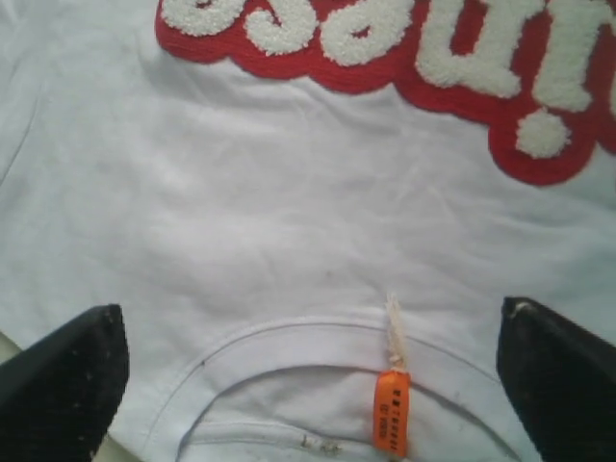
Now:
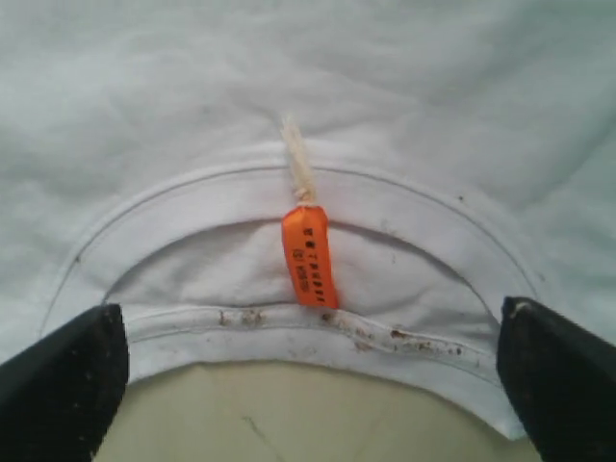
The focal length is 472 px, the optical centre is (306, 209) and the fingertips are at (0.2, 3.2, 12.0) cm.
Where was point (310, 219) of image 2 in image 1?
[400, 383]
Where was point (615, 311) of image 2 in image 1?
out of view
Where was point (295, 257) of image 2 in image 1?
[382, 410]
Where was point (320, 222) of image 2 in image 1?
[406, 386]
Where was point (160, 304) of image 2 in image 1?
[256, 415]
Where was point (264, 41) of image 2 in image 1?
[382, 235]
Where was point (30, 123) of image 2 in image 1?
[197, 255]
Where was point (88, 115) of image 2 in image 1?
[240, 258]
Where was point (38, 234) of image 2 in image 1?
[178, 337]
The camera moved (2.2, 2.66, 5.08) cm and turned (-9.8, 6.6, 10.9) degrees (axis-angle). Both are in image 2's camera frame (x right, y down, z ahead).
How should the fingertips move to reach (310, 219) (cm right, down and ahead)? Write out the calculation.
Match in image 1: (400, 383)
Lens distortion: small
With the camera's turn undone = (400, 383) rotated by (9.8, -6.6, -10.9) degrees = (364, 280)
Parallax in y = 280 - 219 = 61 px
Pixels from centre = 280 - 209 = 71 px
Depth = (focal length * move down - pixels from centre * move ahead) / parallax = (472 * 2.66 - 71 * 5.08) / 61 = (1255.52 - 360.68) / 61 = 894.84 / 61 = 14.7 cm
Right of the camera = (x - centre x) * depth / focal length = (310 - 306) * 14.7 / 472 = 0.1 cm
Down from the camera = (y - centre y) * depth / focal length = (219 - 209) * 14.7 / 472 = 0.3 cm
From the fingertips = (right, down, depth) - fingertips = (0.1, 0.3, 14.7) - (0.2, 3.2, 12.0) = (-0.1, -2.9, 2.7) cm
Would the fingertips close on that exact spot? no
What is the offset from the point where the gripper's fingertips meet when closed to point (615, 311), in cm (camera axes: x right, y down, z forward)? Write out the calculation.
Match in image 1: out of view, so can't triangulate
Estimated depth ≈ 17.1 cm
Right of the camera ≈ 11.0 cm
Down from the camera ≈ 3.6 cm
From the fingertips = (right, down, depth) - fingertips = (11.0, 3.6, 17.1) - (0.2, 3.2, 12.0) = (10.8, 0.4, 5.1) cm
Would the fingertips close on that exact spot? no
